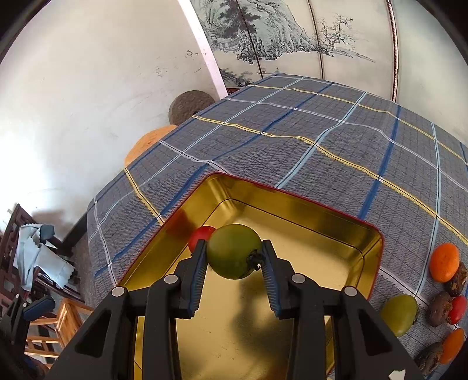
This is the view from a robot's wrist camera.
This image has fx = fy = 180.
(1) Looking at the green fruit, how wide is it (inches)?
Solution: 1.2 in
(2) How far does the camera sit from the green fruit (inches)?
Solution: 4.0 in
